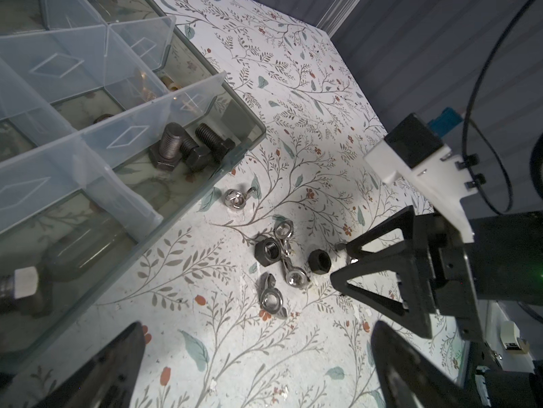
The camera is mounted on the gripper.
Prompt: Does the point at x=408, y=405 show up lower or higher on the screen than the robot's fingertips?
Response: Lower.

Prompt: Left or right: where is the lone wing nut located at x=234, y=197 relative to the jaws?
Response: Left.

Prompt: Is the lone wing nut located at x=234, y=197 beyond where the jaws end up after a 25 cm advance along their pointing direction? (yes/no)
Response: No.

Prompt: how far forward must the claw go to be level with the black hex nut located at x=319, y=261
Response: ~14.6 cm.

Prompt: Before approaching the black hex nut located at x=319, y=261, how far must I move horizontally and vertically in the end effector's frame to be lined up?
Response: Right by 7.2 cm, down by 8.7 cm.

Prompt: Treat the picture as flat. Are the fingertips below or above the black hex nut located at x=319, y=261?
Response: Below.

